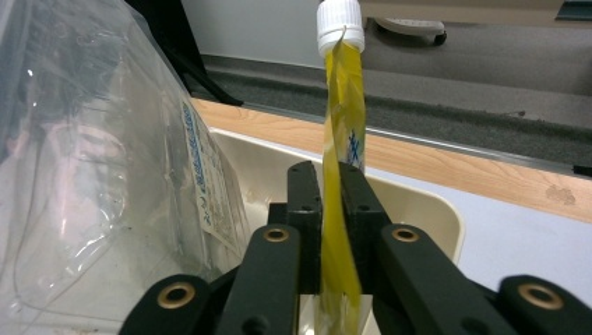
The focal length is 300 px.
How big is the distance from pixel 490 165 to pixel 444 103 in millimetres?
1036

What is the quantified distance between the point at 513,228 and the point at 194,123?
286 millimetres

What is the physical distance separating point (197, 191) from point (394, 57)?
1597 millimetres

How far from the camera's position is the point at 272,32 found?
143.4 cm

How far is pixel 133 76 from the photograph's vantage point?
132mm

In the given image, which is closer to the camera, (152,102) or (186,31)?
(152,102)

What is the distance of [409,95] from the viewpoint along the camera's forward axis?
1.333 metres

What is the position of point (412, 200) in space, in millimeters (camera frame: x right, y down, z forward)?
(82, 23, 213)

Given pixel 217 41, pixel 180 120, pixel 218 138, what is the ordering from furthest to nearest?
1. pixel 217 41
2. pixel 218 138
3. pixel 180 120

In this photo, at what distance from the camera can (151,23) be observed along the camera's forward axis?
4.182 feet

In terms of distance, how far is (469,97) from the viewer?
1.268m

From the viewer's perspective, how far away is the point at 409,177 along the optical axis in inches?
12.86

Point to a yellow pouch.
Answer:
(342, 126)

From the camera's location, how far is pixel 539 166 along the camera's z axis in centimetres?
99.4

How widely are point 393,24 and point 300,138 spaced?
4.803ft

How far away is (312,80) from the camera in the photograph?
1.533 m

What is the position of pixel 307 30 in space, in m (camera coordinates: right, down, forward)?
(0.056, -0.614, 1.353)

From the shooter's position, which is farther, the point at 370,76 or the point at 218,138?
the point at 370,76
